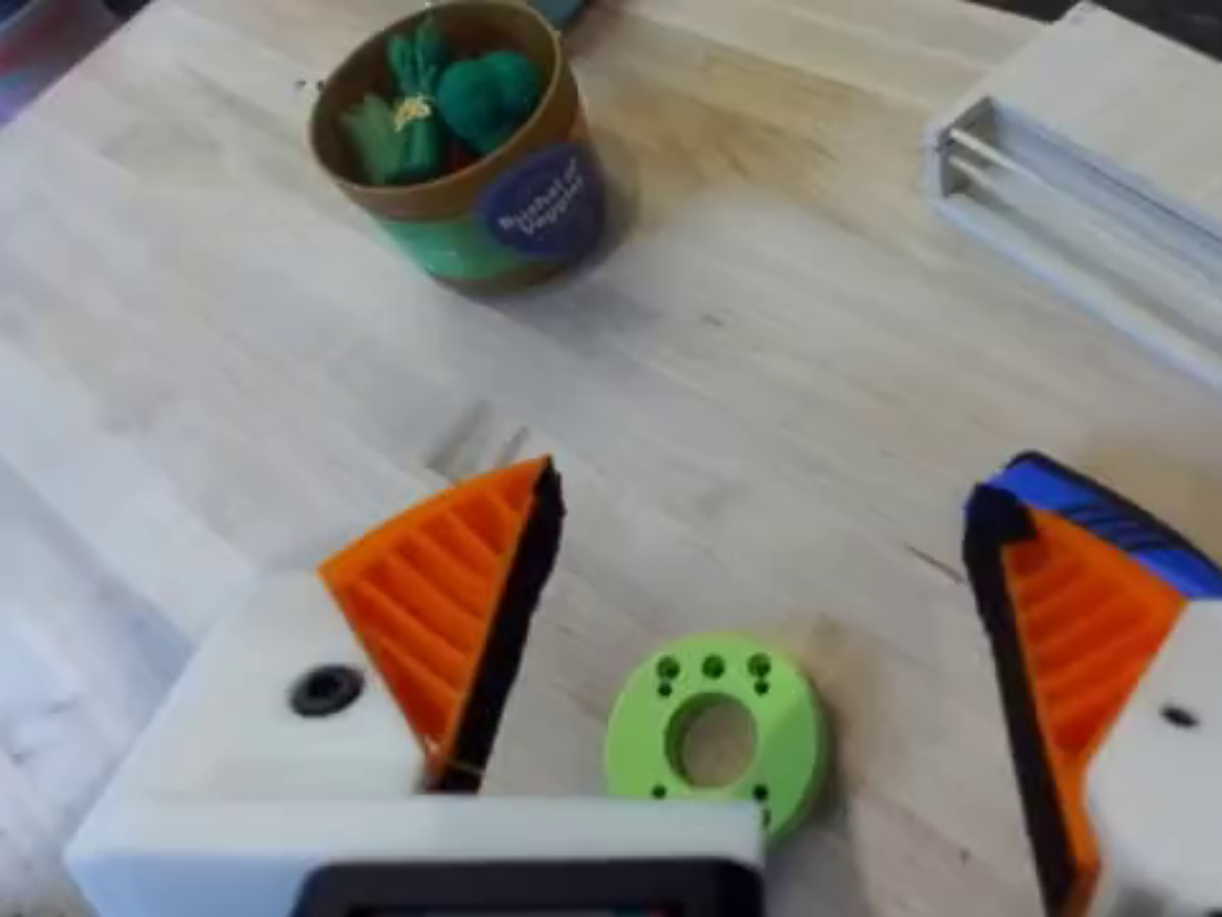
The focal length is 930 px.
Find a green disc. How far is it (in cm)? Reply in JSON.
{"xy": [711, 671], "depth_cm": 38.4}
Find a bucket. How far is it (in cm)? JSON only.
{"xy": [495, 225], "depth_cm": 46.5}
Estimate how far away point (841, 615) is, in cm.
39.6
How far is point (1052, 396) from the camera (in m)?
0.422
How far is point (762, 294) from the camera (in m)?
0.486
